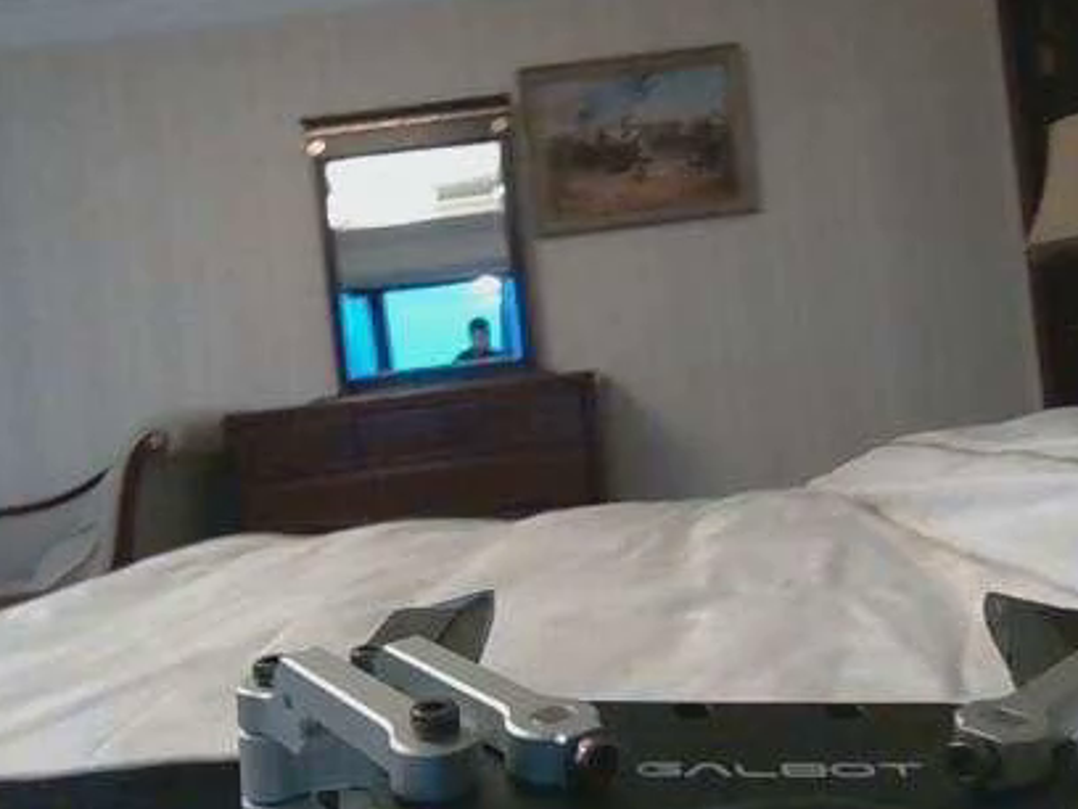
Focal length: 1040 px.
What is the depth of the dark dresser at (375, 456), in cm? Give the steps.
Real span ≈ 113.1 cm
Edge pixels: (233, 468), (599, 439)
Span in pixels = √((599 − 233)² + (468 − 439)²) = 367 px
Depth = focal length × real span ÷ span in pixels = 1040 × 113.1 ÷ 367 = 320.5 cm
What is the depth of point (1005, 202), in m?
3.719
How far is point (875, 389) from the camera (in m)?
3.701
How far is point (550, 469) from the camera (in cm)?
318.4
